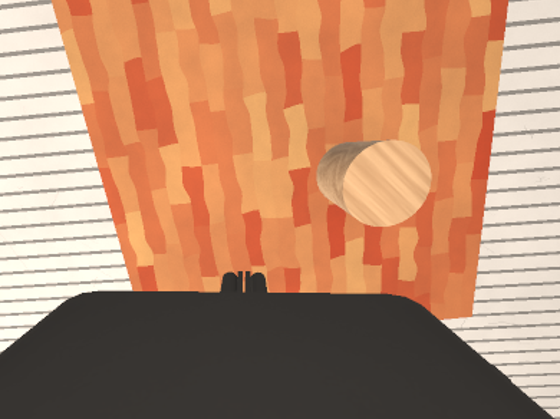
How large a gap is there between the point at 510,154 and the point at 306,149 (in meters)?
0.154

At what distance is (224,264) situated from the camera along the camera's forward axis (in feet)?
0.767

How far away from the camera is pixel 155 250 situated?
0.225 metres

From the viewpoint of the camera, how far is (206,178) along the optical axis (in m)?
0.217

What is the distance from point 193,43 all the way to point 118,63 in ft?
0.183

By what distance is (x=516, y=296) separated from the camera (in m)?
0.268

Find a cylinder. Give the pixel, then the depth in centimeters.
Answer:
[375,180], 16.1 centimeters

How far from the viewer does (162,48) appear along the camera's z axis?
195mm

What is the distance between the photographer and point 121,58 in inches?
7.61

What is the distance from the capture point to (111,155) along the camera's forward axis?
0.674ft

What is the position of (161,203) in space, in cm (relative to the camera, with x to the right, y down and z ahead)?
(-9.9, -0.4, 21.7)

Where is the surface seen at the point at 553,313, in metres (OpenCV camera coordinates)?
(0.240, 0.096, 0.276)

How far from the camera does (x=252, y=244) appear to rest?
232mm

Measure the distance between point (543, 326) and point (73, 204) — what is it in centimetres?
42.9

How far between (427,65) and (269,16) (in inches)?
4.52
